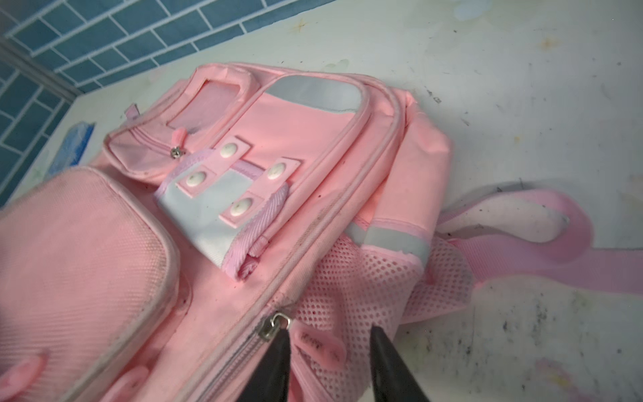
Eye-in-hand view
What distance separates the pink strap near column 557, row 250 from the camera? Report lengths in cm. Leave out the unit. 14.7
Camera distance of the metal slider near column 270, row 327? Report lengths in cm. Leave out the unit. 11.0
Compute the depth of the spot at column 313, row 236 in camera coordinates. Report lengths in cm. Leave out the unit. 13.1
